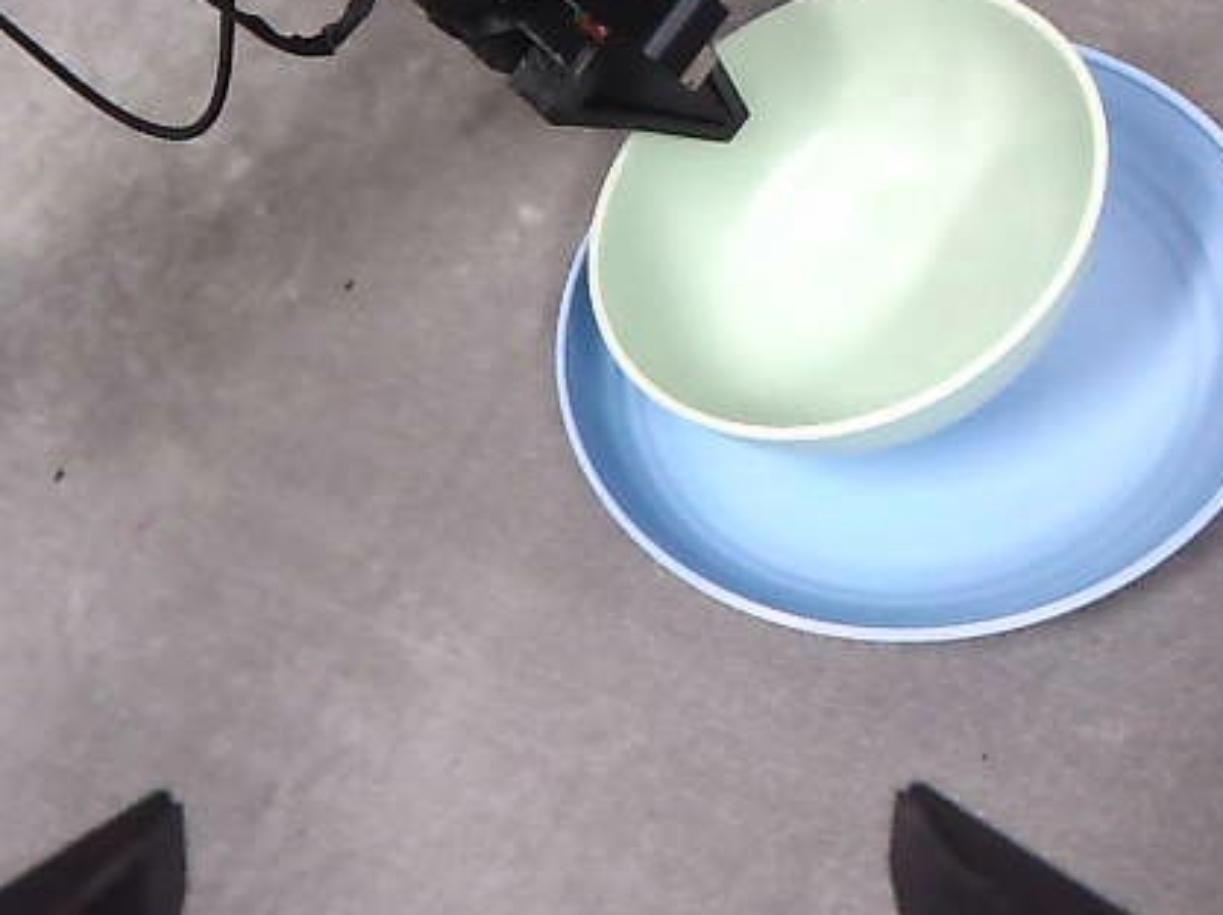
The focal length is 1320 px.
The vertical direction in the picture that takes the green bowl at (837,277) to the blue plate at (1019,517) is down.
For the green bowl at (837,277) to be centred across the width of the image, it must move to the left.
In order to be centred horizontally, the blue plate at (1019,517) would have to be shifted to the left.
